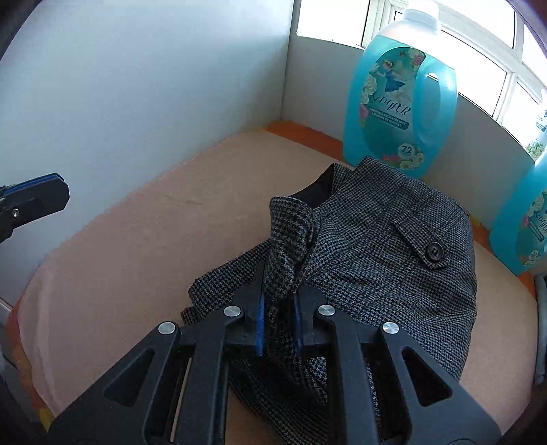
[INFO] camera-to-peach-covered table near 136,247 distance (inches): 7
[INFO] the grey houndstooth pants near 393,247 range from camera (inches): 6
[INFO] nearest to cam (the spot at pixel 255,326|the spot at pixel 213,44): spot at pixel 255,326
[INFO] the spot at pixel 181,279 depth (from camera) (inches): 6
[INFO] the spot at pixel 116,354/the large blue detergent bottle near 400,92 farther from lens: large blue detergent bottle near 400,92
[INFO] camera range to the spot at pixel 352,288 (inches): 5
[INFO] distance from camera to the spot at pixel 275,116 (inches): 16
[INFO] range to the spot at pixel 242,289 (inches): 4
